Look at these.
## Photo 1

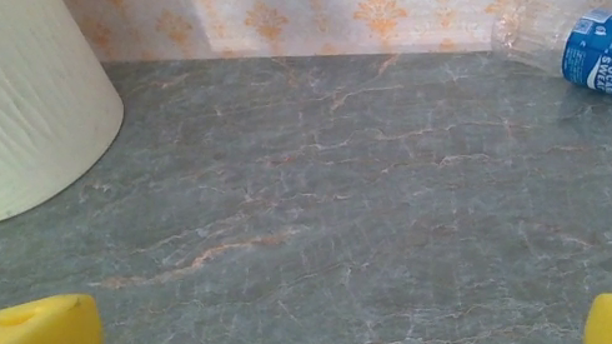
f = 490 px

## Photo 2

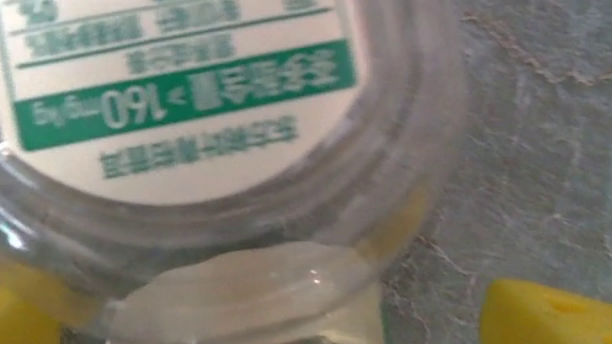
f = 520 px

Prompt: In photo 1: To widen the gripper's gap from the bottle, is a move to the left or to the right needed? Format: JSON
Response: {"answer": "left"}

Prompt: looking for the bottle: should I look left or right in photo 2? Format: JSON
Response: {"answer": "left"}

